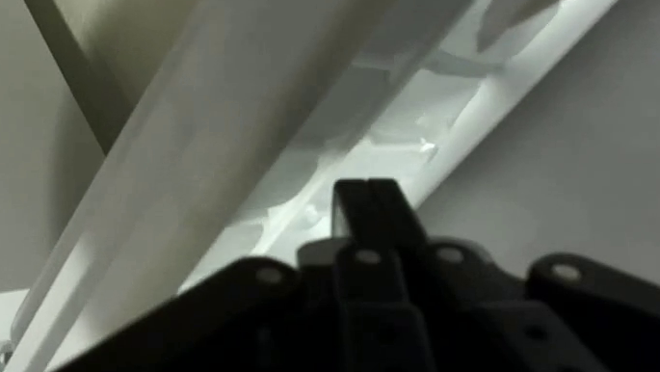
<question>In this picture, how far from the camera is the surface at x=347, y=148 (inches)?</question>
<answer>8.4</answer>
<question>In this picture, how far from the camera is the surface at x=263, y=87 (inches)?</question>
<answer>6.1</answer>
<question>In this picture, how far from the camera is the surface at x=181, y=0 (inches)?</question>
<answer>23.5</answer>
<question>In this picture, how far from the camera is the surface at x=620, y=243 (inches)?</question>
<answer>9.6</answer>
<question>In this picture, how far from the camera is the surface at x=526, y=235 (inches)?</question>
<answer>10.4</answer>
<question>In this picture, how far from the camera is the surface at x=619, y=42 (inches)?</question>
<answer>9.4</answer>
